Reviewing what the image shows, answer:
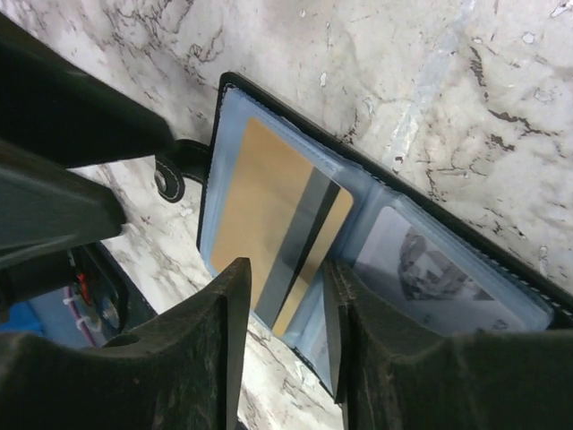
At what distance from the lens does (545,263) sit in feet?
0.329

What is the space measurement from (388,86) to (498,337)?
0.101 m

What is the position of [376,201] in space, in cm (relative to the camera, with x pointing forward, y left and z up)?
(12.7, -3.0, 0.5)

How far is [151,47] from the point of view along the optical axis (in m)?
0.208

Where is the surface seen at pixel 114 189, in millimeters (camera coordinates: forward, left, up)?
(297, 129, 19)

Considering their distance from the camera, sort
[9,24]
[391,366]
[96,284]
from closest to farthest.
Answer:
[391,366]
[9,24]
[96,284]

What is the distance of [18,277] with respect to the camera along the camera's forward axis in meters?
0.351

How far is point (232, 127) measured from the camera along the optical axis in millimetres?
162

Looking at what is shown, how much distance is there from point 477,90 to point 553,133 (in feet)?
0.072

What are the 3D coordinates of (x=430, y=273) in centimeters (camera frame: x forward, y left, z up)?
(11.6, -4.4, -1.8)

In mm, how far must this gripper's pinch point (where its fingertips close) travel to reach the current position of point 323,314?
25

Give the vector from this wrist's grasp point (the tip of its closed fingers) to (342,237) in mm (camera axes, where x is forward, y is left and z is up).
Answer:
(-13, -19, 11)

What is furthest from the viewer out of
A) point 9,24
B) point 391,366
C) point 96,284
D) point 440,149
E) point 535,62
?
point 96,284

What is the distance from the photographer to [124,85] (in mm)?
242

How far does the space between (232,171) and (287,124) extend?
0.116ft

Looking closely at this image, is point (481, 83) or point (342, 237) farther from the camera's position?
point (342, 237)

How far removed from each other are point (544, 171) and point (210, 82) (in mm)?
142

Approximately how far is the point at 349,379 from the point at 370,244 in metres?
0.051

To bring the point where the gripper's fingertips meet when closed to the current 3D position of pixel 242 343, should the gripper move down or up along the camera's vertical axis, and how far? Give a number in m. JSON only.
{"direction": "down", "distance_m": 0.023}

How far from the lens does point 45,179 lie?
102mm

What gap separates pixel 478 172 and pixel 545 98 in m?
0.024

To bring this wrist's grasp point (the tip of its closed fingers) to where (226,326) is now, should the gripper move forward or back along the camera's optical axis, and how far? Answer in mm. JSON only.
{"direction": "back", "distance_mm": 48}

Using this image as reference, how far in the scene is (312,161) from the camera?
135mm

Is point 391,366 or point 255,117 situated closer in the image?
point 391,366

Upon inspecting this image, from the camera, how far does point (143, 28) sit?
20.9 centimetres

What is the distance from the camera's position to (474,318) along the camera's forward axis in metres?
0.109
